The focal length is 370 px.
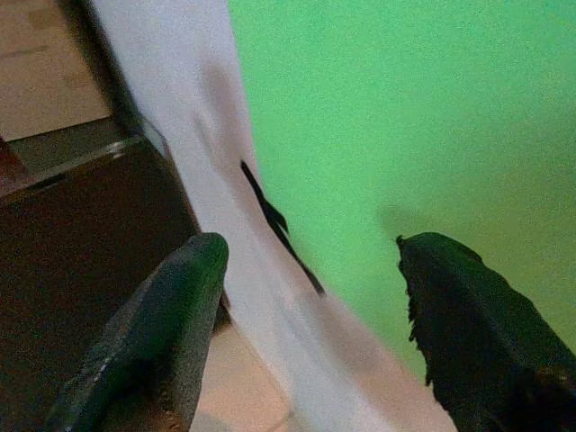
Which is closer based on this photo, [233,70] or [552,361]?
[552,361]

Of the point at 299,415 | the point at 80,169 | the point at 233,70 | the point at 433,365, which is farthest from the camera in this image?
the point at 299,415

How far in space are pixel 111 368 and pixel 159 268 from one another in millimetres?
24

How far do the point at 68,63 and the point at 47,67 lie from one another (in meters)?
0.031

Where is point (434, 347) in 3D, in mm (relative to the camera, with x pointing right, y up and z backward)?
(34, -32, -84)

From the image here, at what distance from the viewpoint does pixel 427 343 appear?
88 millimetres

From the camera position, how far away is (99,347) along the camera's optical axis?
2.39 inches

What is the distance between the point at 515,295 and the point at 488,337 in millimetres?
11

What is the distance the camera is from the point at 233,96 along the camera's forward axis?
0.837 ft

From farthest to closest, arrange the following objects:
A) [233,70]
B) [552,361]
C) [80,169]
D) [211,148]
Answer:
1. [80,169]
2. [211,148]
3. [233,70]
4. [552,361]

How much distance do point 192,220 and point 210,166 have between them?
0.281 m

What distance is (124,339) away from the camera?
61 millimetres

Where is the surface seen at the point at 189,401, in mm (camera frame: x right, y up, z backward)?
(-19, -37, -71)

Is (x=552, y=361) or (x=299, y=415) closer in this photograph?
(x=552, y=361)

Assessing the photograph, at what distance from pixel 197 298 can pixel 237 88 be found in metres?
0.199

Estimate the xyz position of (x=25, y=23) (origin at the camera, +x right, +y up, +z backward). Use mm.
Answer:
(-360, 257, -498)

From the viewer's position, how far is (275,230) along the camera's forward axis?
31.2cm

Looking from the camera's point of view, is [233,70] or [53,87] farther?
[53,87]

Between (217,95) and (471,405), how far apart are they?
10.32 inches

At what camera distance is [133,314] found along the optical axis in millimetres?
64

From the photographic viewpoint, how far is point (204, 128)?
1.130ft

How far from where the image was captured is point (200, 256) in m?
0.084

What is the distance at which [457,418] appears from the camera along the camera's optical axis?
0.075 m
